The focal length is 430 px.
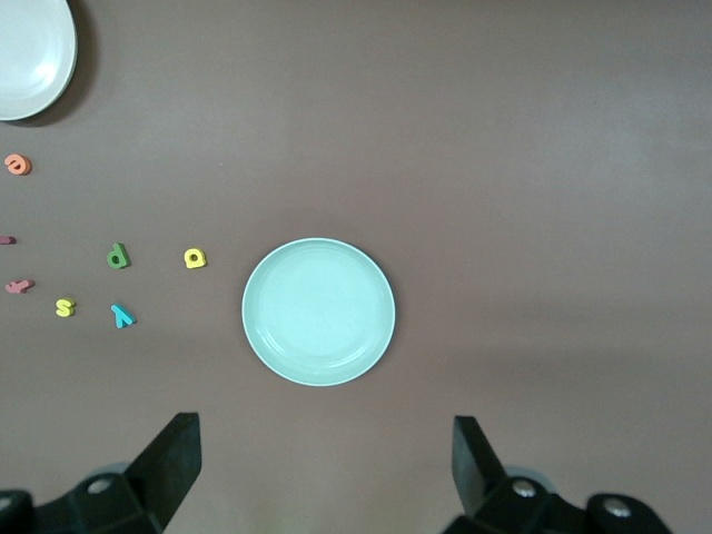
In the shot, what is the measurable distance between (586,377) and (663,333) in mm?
115

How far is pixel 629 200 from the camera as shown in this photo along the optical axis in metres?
0.542

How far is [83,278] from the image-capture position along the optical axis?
586 mm

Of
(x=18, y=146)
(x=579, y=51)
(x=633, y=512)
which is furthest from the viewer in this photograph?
(x=18, y=146)

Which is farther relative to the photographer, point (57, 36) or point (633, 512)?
point (57, 36)

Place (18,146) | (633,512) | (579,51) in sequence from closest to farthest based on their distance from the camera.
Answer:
(633,512) < (579,51) < (18,146)

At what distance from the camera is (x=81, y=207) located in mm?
569

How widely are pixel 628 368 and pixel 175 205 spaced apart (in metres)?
0.645

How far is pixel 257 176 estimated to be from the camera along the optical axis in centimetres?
55.4

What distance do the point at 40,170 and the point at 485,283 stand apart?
0.606 meters

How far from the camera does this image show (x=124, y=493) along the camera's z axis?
0.105m

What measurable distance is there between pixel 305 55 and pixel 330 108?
71 mm

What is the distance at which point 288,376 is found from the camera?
0.577 meters

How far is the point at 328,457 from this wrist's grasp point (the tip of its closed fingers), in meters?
0.503

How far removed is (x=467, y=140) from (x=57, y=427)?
0.707m

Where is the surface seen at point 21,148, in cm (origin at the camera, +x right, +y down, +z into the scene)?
(-44.2, -15.8, 55.9)

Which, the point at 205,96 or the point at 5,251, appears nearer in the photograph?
the point at 205,96

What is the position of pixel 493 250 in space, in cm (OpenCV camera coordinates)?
(17.5, -2.3, 55.9)

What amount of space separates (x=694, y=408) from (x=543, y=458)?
21.4 cm

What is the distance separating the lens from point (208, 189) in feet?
1.835

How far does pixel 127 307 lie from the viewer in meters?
0.591

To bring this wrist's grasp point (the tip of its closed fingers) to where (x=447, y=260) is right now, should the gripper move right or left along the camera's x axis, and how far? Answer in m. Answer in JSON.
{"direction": "right", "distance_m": 0.127}

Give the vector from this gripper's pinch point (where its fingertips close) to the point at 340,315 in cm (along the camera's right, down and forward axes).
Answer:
(-1.3, 0.2, 41.2)

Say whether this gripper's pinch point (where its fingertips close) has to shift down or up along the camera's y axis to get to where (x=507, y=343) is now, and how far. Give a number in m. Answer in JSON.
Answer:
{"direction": "down", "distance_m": 0.041}

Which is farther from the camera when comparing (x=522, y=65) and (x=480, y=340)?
(x=480, y=340)

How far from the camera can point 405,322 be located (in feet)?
1.902

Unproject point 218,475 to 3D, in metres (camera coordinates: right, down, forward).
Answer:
(-0.207, 0.305, 0.631)
